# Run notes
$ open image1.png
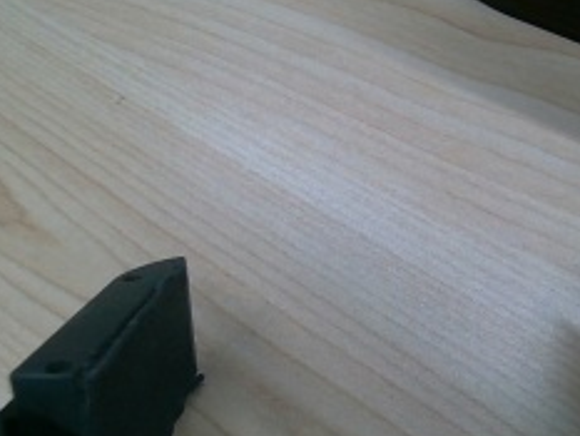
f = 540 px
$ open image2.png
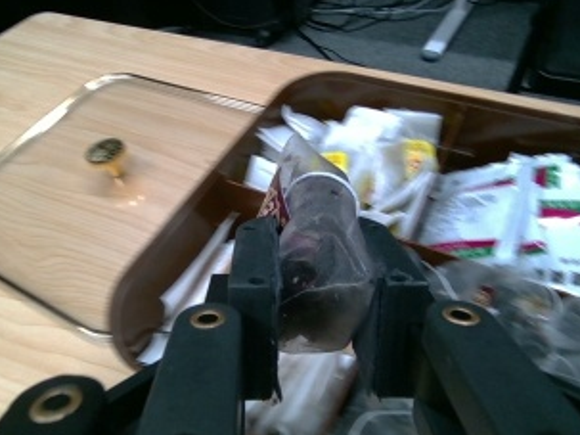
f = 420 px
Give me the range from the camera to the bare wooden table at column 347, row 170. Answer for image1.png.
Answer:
12.4 centimeters
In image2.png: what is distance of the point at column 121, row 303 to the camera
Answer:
21.2 centimeters
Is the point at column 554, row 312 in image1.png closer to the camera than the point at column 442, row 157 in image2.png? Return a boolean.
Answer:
true
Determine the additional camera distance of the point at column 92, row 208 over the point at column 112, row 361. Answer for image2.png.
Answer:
8.4 centimeters
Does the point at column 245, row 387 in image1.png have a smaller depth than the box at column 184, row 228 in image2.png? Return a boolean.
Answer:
true
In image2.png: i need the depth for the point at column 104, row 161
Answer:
33.0 centimeters
